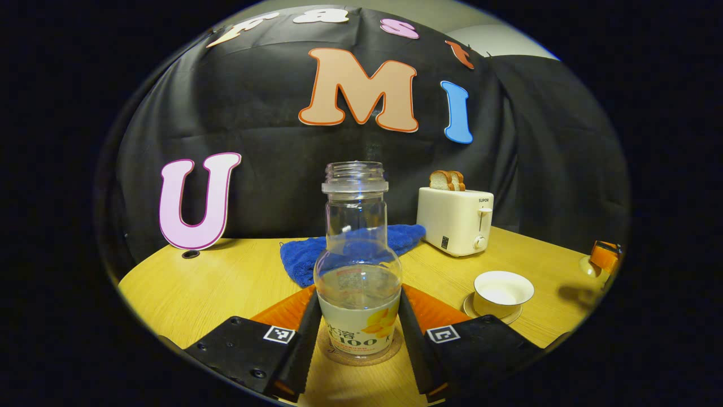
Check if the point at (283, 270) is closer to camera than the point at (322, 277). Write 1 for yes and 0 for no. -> 0
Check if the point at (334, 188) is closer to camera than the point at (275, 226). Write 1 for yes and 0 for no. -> 1
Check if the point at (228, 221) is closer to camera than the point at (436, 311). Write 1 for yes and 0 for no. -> 0
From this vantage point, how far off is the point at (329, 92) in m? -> In this image, the depth of the point at (329, 92) is roughly 0.399 m.
